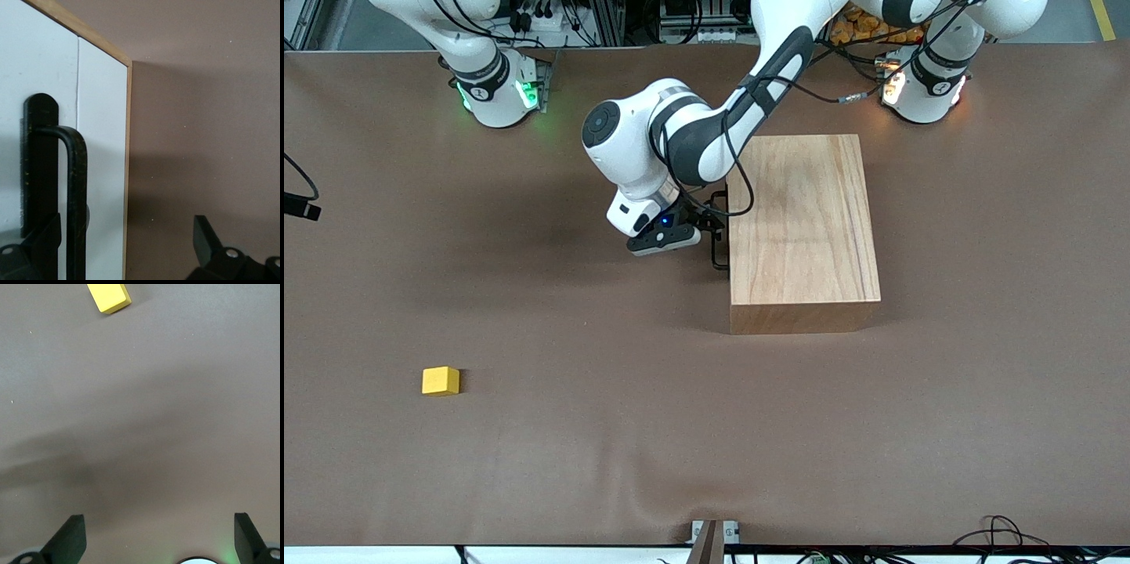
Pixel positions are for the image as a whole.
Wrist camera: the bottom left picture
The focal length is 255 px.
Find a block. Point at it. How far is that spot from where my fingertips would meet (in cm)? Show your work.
Where the fingertips would meet: at (159, 517), depth ≈ 16.4 cm
Block: at (109, 291), depth ≈ 41.4 cm
Ahead = object depth − fingertip depth = 41.4 − 16.4 = 25.0 cm
Right of the fingertips ≈ -10.0 cm
Down from the fingertips ≈ -28.0 cm
Distance = √(ahead² + right² + down²) = √(25.0² + (-10.0)² + (-28.0)²) = 38.8 cm
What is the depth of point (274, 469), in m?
0.56
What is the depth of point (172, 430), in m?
0.54
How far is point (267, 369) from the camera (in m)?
0.49
